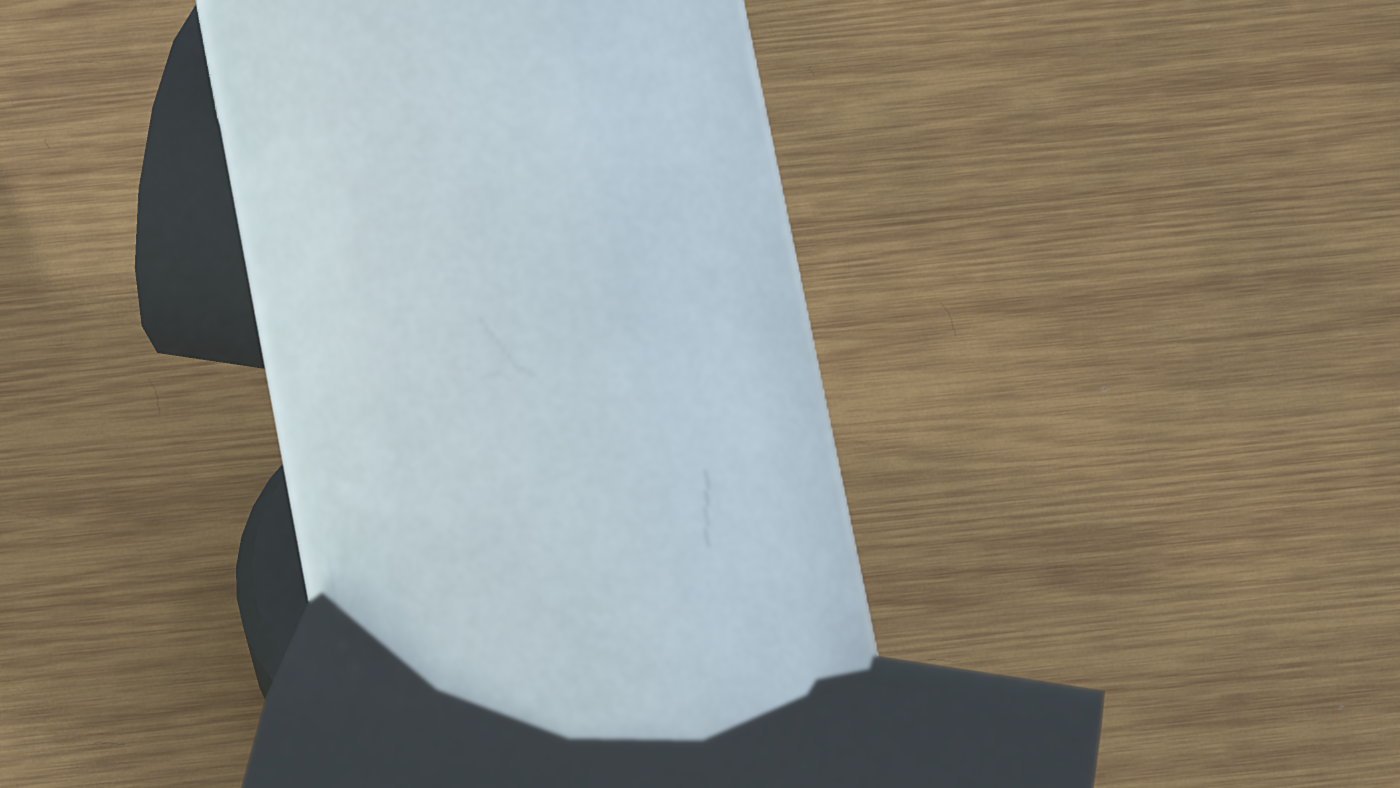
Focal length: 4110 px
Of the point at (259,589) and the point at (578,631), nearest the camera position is the point at (578,631).
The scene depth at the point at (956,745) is 35.4 centimetres.
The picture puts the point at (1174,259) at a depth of 93.8 centimetres.
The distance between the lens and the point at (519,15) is 36.2 centimetres.
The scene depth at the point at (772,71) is 96.9 centimetres.
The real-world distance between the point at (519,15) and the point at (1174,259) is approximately 59.0 centimetres.
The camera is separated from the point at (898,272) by 93.9 centimetres.
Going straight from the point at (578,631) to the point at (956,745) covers 3.4 centimetres.
